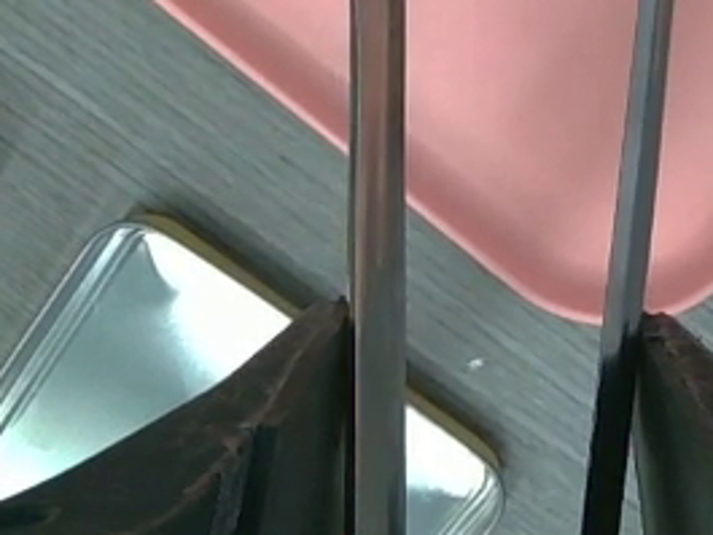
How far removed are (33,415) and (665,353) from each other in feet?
0.681

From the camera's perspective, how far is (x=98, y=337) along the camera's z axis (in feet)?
0.911

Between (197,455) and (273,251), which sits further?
(273,251)

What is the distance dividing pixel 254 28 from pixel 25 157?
0.222 feet

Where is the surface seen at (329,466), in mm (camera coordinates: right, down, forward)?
(-3, 22, 121)

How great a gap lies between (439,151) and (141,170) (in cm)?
7.3

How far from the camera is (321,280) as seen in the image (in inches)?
10.30

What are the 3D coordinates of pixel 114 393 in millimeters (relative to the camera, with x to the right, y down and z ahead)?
(-60, 32, 282)

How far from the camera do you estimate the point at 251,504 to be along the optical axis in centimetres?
8.8

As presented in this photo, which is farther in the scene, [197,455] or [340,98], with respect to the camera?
[340,98]

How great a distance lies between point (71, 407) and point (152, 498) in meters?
0.210

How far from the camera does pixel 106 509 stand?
80 millimetres

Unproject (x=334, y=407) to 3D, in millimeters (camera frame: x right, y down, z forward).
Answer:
(-2, 16, 124)

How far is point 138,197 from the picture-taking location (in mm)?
265

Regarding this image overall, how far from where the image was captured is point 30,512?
80 millimetres

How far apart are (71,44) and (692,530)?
204mm

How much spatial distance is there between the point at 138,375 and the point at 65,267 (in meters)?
0.032

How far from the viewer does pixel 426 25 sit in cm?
23.6

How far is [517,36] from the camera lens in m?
0.232

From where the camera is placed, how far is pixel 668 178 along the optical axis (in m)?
0.233
